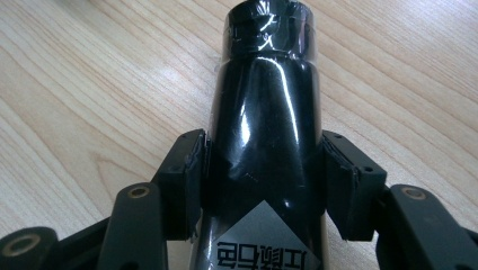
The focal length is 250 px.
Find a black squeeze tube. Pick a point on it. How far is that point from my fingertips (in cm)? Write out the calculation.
Where the fingertips would meet: pixel (258, 149), depth ~ 11.2 cm
Black squeeze tube: pixel (264, 134), depth ~ 7.6 cm
Ahead = object depth - fingertip depth = 7.6 - 11.2 = -3.6 cm
Right of the fingertips ~ -0.1 cm
Down from the fingertips ~ -0.7 cm
Total distance = sqrt(ahead**2 + right**2 + down**2) = sqrt((-3.6)**2 + (-0.1)**2 + (-0.7)**2) = 3.7 cm
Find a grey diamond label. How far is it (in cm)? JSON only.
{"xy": [259, 244], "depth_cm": 7.0}
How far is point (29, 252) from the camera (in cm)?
4.7
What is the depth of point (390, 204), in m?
0.063
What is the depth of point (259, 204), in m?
0.072
